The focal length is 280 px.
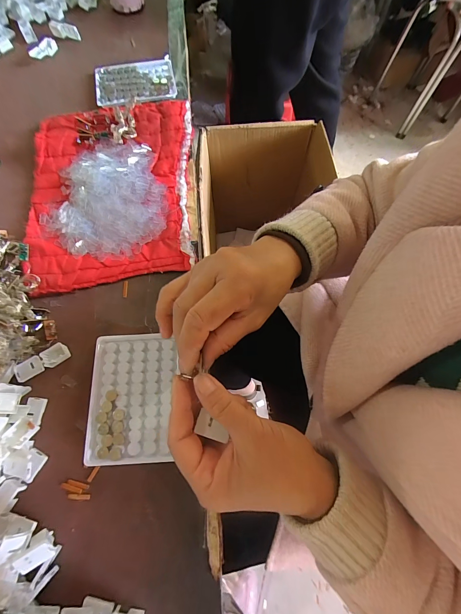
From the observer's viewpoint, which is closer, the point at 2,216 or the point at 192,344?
the point at 192,344

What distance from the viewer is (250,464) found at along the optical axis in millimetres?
182

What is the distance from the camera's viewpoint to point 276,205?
1.02 m

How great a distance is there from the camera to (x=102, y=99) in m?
0.46

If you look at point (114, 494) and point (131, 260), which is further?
point (131, 260)

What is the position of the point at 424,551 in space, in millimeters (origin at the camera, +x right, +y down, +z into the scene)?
(141, 179, 206)

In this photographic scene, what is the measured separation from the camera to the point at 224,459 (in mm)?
194

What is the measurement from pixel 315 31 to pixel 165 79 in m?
0.42

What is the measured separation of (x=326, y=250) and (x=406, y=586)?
0.26 metres

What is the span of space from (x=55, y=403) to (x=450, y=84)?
1.91m

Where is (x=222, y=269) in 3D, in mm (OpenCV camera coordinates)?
(-6, -26, 198)

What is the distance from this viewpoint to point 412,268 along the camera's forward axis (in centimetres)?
19.0

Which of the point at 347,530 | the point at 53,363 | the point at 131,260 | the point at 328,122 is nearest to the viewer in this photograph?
the point at 347,530

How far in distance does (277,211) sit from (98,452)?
0.96 metres

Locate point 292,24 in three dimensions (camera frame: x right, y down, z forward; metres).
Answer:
(0.131, -0.596, 0.594)

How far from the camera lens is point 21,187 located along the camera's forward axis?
0.41 meters

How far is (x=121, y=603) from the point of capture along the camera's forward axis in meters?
0.25

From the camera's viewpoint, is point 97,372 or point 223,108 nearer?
point 97,372

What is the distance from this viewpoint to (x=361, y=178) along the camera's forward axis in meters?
0.33

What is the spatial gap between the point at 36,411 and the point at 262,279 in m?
0.29

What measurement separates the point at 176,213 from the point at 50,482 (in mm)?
338

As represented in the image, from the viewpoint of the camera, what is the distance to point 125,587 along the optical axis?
0.26m

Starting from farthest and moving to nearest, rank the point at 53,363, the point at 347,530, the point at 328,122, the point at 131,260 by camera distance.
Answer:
the point at 328,122 → the point at 131,260 → the point at 53,363 → the point at 347,530
